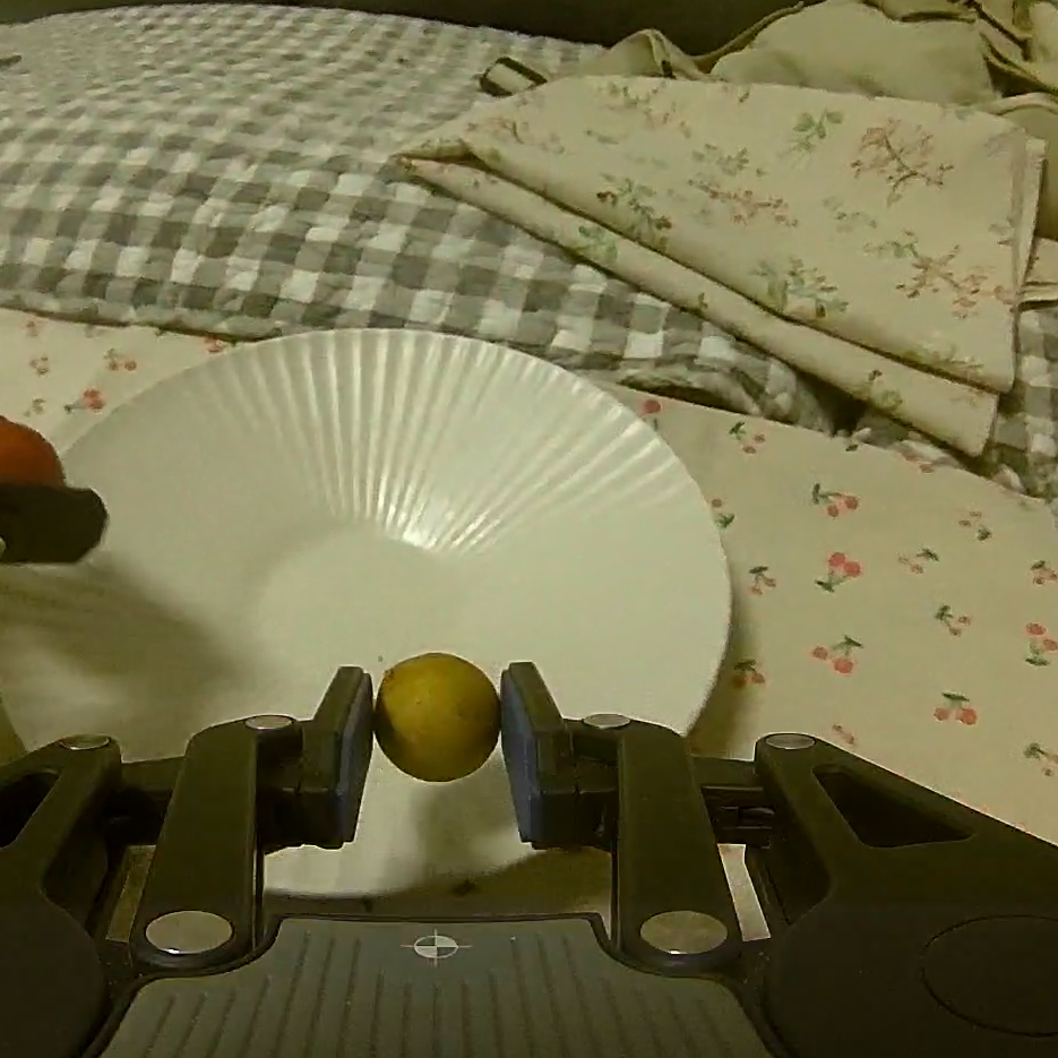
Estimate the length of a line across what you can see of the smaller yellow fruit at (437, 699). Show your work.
Physical size ≈ 2.1 cm
Endpoints: (437, 653), (437, 782)
Size in pixels = 782 - 653 = 129 px
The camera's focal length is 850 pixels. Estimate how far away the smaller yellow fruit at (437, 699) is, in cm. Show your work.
Depth = focal length * physical size / size in pixels = 850 * 2.1 / 129 = 13.8 cm
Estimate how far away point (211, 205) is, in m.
0.386
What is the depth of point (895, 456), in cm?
28.8
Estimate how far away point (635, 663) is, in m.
0.214
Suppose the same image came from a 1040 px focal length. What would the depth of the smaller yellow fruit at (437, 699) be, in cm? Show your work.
Depth = focal length * physical size / size in pixels = 1040 * 2.1 / 129 = 16.9 cm
